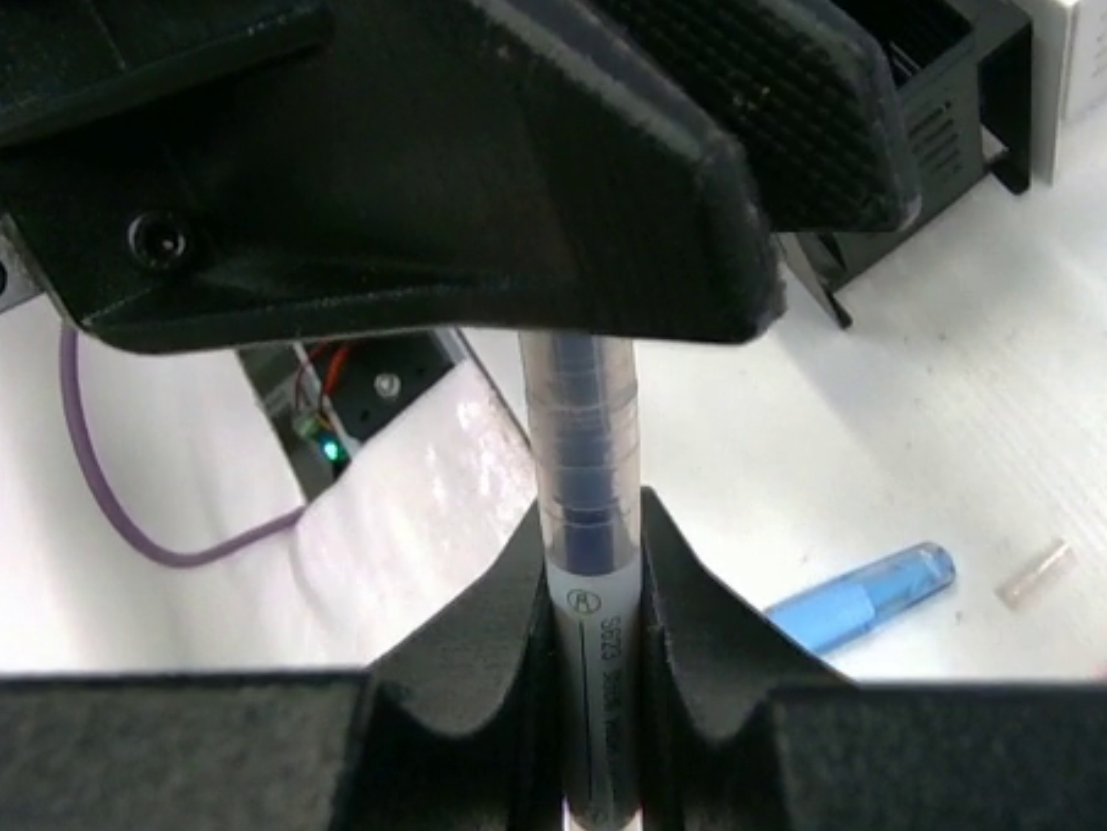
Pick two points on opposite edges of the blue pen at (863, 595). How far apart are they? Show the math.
Physical size: about 2.5 cm
Edges: (852, 573), (879, 628)
Size in the image = sqrt((879 - 852)^2 + (628 - 573)^2) = 61 px
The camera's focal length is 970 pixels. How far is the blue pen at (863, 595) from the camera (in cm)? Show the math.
Depth = focal length * physical size / size in the image = 970 * 2.5 / 61 = 39.8 cm
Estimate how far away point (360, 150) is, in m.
0.074
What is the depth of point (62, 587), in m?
0.585
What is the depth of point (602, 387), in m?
0.090
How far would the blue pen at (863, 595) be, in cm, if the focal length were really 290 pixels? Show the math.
Depth = focal length * physical size / size in the image = 290 * 2.5 / 61 = 11.9 cm
